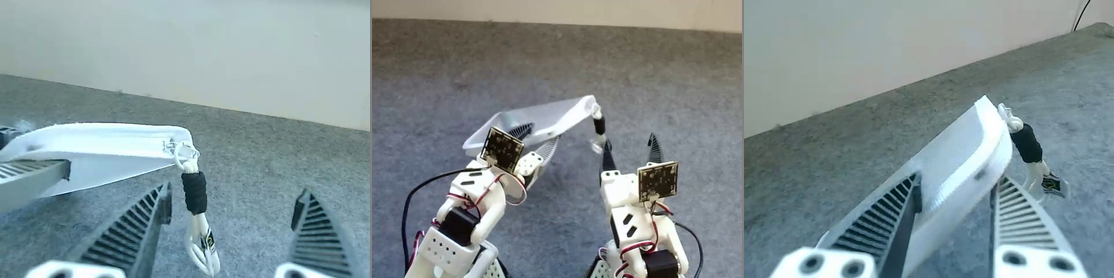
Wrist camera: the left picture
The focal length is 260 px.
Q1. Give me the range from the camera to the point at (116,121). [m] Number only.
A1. 0.468

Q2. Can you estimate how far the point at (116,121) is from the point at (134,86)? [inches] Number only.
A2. 4.3

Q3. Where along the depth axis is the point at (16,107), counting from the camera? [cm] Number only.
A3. 48.5

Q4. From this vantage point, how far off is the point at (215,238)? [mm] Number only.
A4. 290

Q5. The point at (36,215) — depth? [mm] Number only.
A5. 301

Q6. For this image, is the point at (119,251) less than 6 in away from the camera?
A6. Yep

